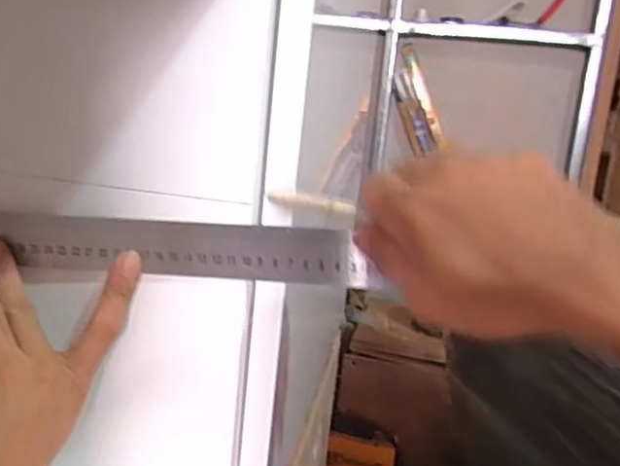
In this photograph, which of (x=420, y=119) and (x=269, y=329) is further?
(x=420, y=119)

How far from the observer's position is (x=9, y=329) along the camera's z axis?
0.399m

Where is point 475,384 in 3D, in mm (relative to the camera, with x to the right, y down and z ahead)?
(281, 258, 1119)

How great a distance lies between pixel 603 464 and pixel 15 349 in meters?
0.692

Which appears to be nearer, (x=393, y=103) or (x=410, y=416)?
(x=410, y=416)

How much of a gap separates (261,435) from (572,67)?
181.9 cm

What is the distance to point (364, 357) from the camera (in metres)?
1.659

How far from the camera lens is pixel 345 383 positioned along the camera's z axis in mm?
1662

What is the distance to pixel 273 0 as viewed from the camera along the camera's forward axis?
0.407 m

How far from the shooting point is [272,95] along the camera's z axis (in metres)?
0.419

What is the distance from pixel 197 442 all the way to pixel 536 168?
297 millimetres

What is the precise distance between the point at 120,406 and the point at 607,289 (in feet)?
1.109

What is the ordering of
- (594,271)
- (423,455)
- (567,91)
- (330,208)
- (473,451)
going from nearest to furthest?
(594,271) < (330,208) < (473,451) < (423,455) < (567,91)

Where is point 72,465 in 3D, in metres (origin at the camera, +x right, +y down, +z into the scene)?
(-0.171, 0.167, 0.457)

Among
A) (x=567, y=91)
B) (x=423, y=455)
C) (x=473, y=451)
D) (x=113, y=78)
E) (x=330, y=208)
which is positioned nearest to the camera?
(x=330, y=208)

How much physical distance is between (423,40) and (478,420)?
1385 millimetres

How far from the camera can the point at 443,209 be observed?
1.020 ft

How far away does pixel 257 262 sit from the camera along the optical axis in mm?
418

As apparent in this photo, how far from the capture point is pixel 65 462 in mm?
453

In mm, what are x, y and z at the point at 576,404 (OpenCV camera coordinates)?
(329, 212, 821)

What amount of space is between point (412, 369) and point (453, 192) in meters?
1.371

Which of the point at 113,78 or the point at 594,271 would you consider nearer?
the point at 594,271

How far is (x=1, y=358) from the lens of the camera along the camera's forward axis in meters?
0.380
